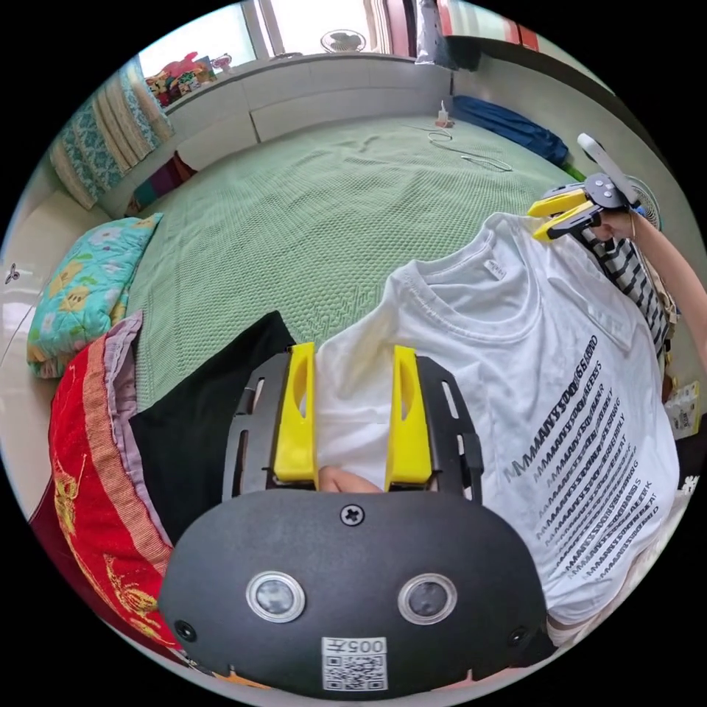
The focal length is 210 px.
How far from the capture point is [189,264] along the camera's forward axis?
0.289m

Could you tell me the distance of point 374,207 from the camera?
0.883ft

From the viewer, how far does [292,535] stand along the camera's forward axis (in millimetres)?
41

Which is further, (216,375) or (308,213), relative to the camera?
(308,213)

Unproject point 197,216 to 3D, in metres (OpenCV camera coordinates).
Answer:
(-0.409, -0.364, 0.361)

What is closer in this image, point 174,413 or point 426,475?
point 426,475

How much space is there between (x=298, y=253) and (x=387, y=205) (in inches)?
6.19

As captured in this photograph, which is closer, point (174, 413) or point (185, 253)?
point (174, 413)

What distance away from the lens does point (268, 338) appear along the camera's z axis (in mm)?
203

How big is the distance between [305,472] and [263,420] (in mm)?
28

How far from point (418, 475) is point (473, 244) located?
0.286m

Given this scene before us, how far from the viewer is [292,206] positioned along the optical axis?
29.9cm

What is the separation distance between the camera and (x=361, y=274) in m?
0.223

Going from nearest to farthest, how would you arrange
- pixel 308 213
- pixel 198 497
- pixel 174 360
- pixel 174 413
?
pixel 198 497
pixel 174 413
pixel 174 360
pixel 308 213

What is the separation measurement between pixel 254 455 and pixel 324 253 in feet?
0.815

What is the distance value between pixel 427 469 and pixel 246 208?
1.657 ft

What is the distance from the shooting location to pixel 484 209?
0.255 meters

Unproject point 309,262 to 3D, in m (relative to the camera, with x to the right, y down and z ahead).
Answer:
(-0.059, -0.122, 0.244)

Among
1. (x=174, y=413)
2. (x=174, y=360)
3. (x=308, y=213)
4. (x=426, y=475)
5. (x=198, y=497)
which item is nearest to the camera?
(x=426, y=475)

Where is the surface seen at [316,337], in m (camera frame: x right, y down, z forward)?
(-0.040, -0.021, 0.203)

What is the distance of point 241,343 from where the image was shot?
0.202 m

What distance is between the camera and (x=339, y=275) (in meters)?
0.227

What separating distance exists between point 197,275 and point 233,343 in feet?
0.667
